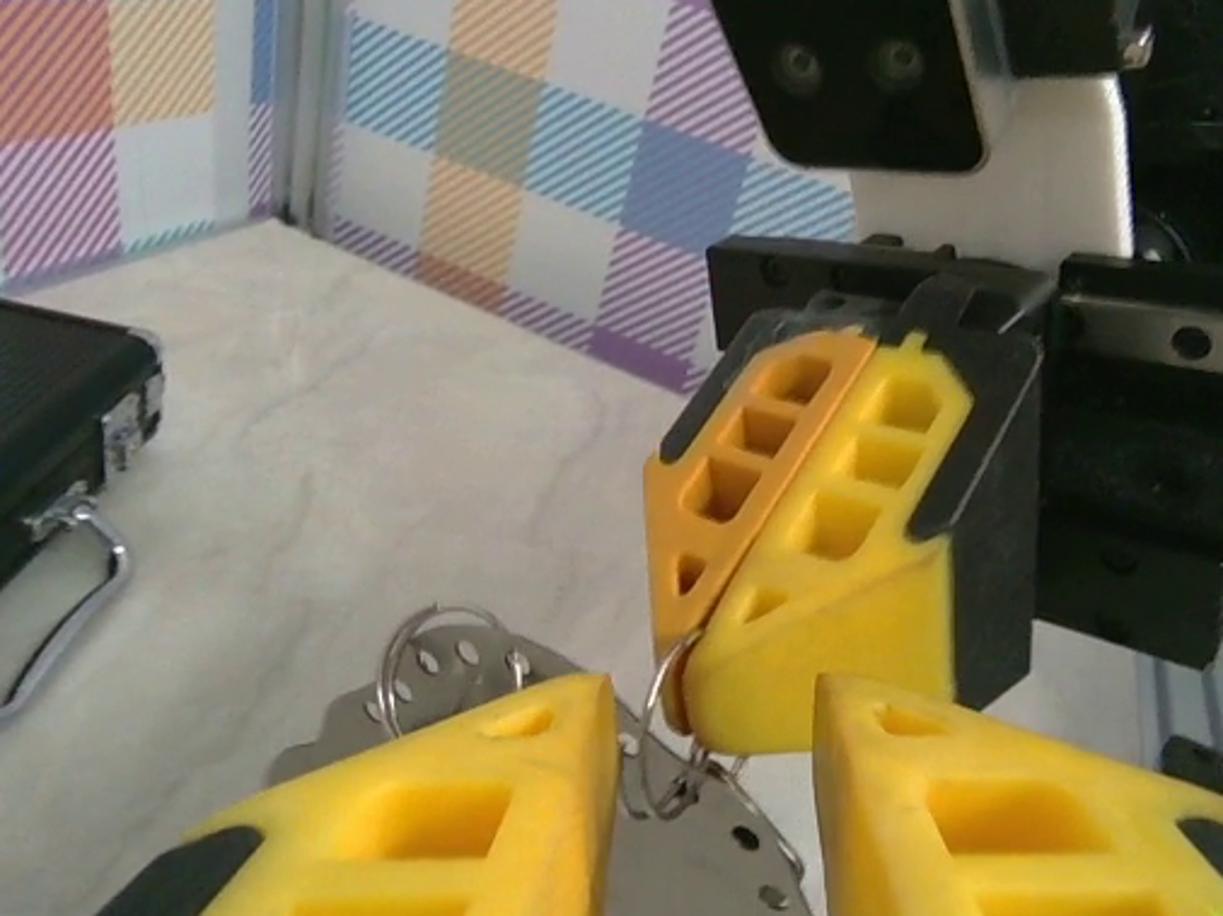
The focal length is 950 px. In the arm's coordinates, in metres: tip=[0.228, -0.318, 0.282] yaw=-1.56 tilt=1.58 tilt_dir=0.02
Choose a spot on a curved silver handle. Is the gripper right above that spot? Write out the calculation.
Curved silver handle: pixel (73, 511)
Going straight down, the gripper lands: below the picture
Error right in the picture: about -0.228 m
Error up in the picture: about 0.270 m
Picture right, in the arm's axes = (cos(yaw), sin(yaw)) = (cos(-1.56), sin(-1.56)) = (0.011, -1.000)
Picture up, in the arm's axes = (-sin(yaw), cos(yaw)) = (1.000, 0.011)
Move = error right * picture right + error up * picture up = -0.228 * (0.011, -1.000) + 0.270 * (1.000, 0.011) = (0.267, 0.231) m
Goal = tip + move = (0.228, -0.318) + (0.267, 0.231) = (0.495, -0.087) m
Length of the move = sqrt(0.267^2 + 0.231^2) = 0.353 m
Lined up (within 0.02 m)? 0.353 >= 0.02, so no
